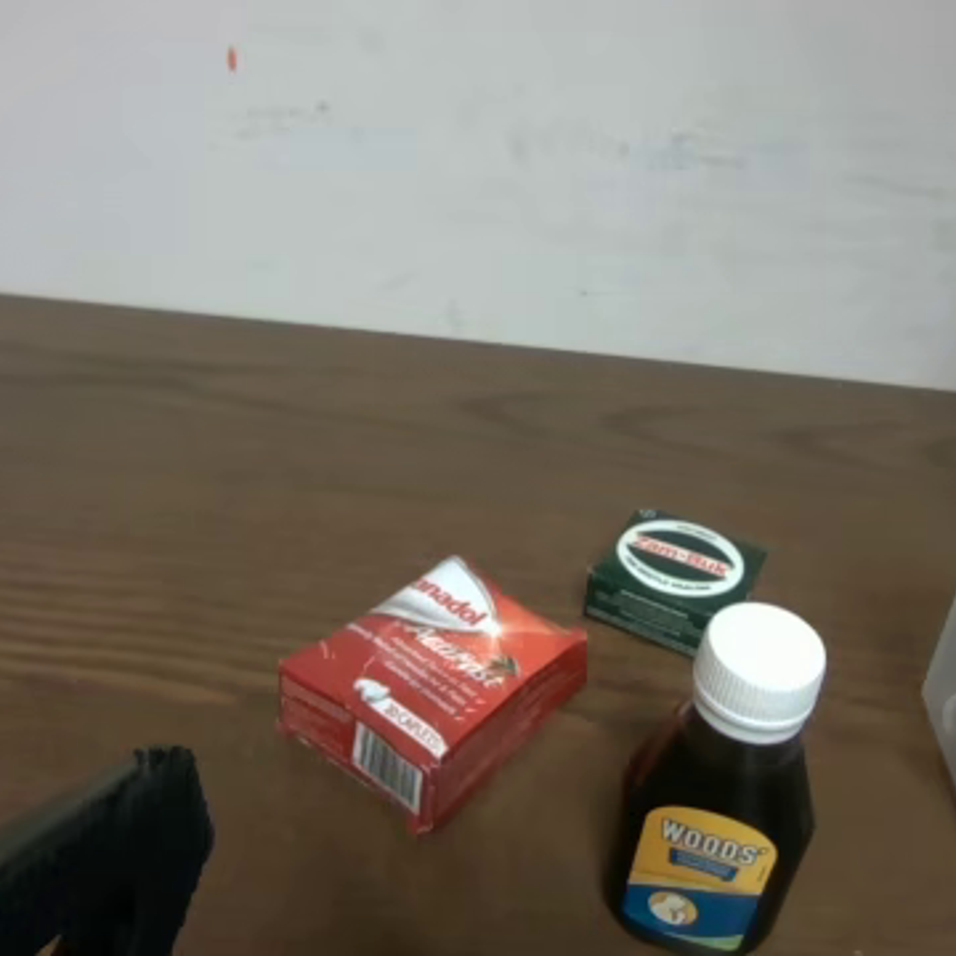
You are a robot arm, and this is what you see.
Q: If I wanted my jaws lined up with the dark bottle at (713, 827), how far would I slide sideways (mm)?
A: Roughly 31 millimetres to the right.
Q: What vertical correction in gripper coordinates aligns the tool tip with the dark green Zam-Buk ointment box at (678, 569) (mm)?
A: The gripper's vertical error to the dark green Zam-Buk ointment box at (678, 569), expressed in its own frame, is 126 millimetres down.
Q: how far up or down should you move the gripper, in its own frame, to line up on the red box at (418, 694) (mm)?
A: In gripper coordinates, the vertical correction needed to align with the red box at (418, 694) is 114 millimetres down.
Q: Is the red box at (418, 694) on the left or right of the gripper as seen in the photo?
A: Left for the red box at (418, 694).
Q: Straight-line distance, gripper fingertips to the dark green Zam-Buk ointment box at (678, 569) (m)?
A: Around 0.279 metres to the dark green Zam-Buk ointment box at (678, 569).
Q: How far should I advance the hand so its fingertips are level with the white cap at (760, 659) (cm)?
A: 9.4 centimetres from the fingertips.
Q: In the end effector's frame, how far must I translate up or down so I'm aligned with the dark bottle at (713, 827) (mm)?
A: The TCP, moving up or down in the tool frame to center on the dark bottle at (713, 827), needs to go 106 millimetres down.
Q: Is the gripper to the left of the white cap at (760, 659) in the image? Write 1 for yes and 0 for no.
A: 1
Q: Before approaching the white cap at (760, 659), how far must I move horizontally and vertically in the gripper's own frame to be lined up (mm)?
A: In the gripper frame, pointing the fingers straight at the white cap at (760, 659) calls for a shift of 40 millimetres to the right and 56 millimetres down.
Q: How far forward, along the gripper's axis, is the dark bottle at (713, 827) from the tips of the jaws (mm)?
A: Approximately 89 millimetres.
